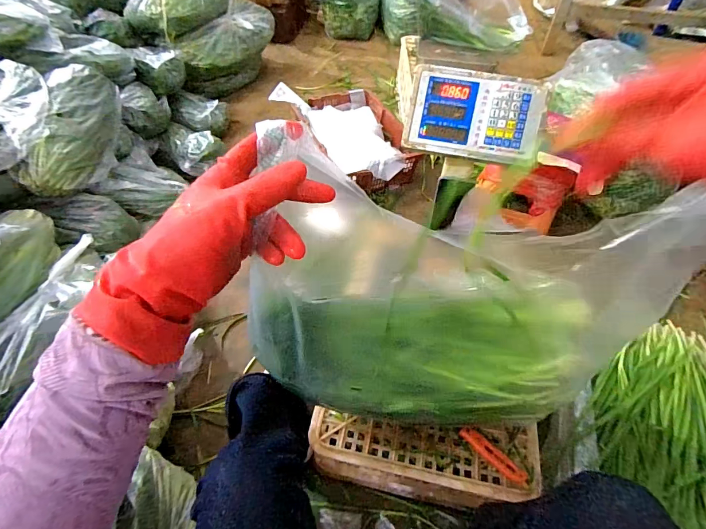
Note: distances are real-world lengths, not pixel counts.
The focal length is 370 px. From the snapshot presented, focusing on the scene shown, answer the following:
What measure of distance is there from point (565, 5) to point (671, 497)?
76.83 inches

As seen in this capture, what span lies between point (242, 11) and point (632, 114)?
1738mm

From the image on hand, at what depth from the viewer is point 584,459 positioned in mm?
599

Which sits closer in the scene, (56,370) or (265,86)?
(56,370)

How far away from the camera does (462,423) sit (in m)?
0.666

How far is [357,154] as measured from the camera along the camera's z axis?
117.3 cm

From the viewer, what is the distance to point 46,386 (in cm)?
21.6

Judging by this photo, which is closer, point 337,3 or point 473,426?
point 473,426

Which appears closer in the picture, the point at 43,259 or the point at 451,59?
the point at 43,259

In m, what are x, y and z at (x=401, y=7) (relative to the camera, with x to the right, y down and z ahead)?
(0.239, -1.254, 1.813)

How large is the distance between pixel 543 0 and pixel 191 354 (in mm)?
2617

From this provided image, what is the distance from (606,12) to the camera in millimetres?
1702

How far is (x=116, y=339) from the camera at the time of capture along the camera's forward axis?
21.8cm

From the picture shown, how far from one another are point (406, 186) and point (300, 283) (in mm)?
495

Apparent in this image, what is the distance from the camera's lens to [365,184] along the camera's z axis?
124.9 cm

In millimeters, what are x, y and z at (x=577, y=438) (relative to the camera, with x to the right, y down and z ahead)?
(372, 288, 616)

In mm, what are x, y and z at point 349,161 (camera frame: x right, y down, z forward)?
(-12, -321, 1155)

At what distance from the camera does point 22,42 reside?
1.062 meters

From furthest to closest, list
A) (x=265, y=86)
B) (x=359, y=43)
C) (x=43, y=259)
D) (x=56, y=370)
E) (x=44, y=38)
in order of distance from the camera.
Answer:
(x=359, y=43) → (x=265, y=86) → (x=44, y=38) → (x=43, y=259) → (x=56, y=370)

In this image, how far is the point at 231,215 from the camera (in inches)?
9.17

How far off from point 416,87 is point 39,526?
0.712 m

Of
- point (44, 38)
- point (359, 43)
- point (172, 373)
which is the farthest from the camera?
point (359, 43)

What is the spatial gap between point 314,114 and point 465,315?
1027 mm
